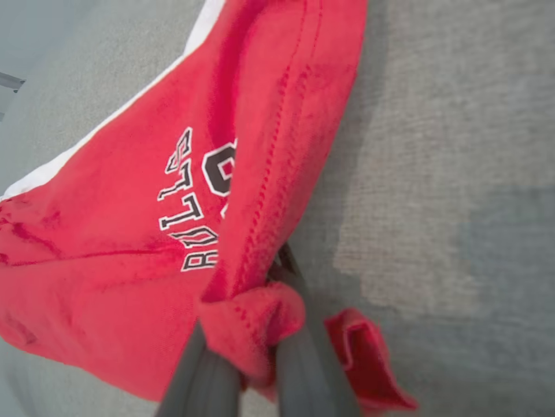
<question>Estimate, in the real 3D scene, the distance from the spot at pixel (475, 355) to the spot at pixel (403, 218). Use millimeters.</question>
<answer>approx. 42 mm</answer>
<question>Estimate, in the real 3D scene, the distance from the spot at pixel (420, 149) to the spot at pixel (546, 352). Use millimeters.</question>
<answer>approx. 62 mm</answer>
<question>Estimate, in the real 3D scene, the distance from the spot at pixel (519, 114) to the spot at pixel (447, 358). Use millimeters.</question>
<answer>approx. 70 mm</answer>
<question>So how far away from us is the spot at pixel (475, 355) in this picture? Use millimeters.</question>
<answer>approx. 81 mm</answer>
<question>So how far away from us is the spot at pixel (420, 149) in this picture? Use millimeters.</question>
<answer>approx. 93 mm</answer>
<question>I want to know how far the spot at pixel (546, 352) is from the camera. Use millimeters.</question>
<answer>approx. 74 mm</answer>
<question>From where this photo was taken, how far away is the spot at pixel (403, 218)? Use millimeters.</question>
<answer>approx. 93 mm</answer>
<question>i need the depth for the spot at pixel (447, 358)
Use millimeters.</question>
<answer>approx. 84 mm</answer>
